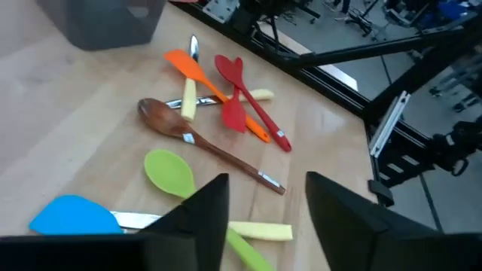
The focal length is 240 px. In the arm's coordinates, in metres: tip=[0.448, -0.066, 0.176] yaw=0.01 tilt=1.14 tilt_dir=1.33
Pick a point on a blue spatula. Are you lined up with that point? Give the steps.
Blue spatula: pixel (71, 214)
Spot straight below the gripper: (164, 269)
Offset right in the picture ~ -0.091 m
Offset up in the picture ~ 0.032 m
Picture right, in the arm's axes = (cos(yaw), sin(yaw)) = (cos(0.01), sin(0.01)) = (1.000, 0.010)
Picture up, in the arm's axes = (-sin(yaw), cos(yaw)) = (-0.010, 1.000)
Move = offset right * picture right + offset up * picture up = -0.091 * (1.000, 0.010) + 0.032 * (-0.010, 1.000) = (-0.091, 0.031) m
New position = tip + move = (0.448, -0.066) + (-0.091, 0.031) = (0.357, -0.035) m
Distance to move = sqrt((-0.091)**2 + 0.031**2) = 0.096 m
Lined up (within 0.02 m)? 0.096 >= 0.02, so no
